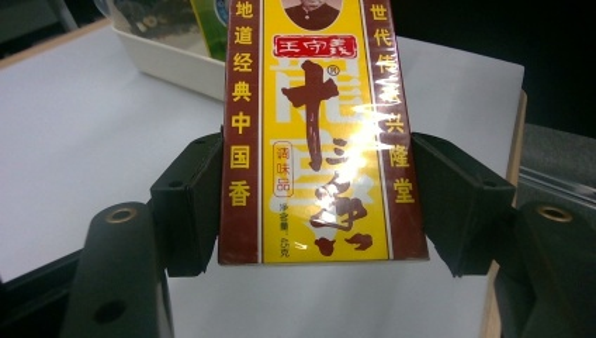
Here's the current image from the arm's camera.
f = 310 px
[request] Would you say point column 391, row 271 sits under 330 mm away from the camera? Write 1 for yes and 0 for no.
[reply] 1
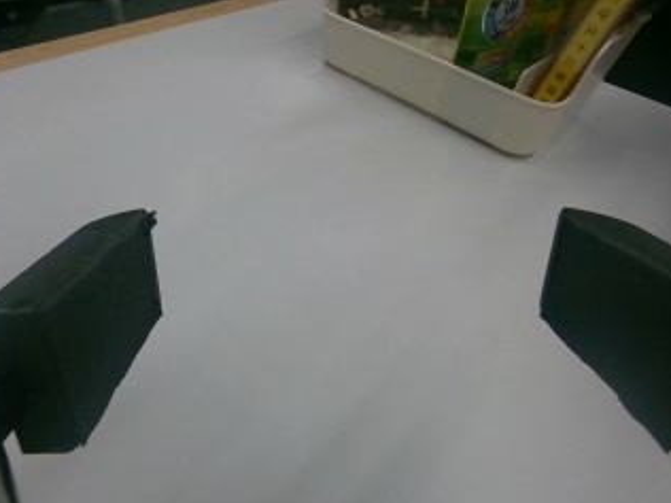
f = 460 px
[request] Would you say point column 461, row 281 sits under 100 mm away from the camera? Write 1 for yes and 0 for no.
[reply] 0
